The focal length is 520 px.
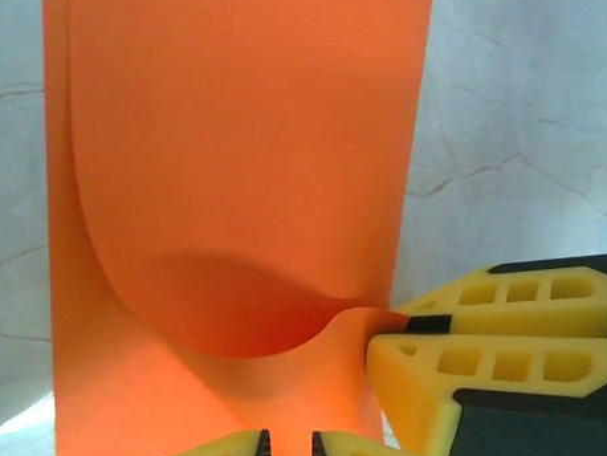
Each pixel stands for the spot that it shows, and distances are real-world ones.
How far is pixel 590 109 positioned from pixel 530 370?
0.150m

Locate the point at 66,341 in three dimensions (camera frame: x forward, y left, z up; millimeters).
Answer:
(102, 48, -23)

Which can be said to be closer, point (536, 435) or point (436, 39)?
point (536, 435)

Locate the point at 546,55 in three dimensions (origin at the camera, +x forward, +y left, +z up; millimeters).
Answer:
(192, -87, 62)

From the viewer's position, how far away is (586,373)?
11.2 centimetres

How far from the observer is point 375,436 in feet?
0.543

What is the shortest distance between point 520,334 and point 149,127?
0.345 ft

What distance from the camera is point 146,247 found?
10.9 cm

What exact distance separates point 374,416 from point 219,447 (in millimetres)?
94

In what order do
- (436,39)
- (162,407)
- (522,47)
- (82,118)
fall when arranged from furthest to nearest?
(522,47) → (436,39) → (162,407) → (82,118)

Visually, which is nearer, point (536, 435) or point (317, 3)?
point (536, 435)

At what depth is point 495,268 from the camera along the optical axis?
156mm

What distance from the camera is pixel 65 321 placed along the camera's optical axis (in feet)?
0.331

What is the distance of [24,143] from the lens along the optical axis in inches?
3.61

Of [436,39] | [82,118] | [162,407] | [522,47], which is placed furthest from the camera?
[522,47]

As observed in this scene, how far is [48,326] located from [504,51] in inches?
6.26

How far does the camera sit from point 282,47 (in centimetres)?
12.2

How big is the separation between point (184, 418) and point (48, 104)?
0.076 m

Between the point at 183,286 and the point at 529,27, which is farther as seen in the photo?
the point at 529,27

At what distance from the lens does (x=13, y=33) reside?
0.088 meters

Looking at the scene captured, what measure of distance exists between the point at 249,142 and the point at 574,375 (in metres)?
0.090

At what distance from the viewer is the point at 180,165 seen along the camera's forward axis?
0.111 metres

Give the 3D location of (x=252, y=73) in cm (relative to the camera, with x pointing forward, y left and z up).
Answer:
(11.9, 1.2, 3.4)
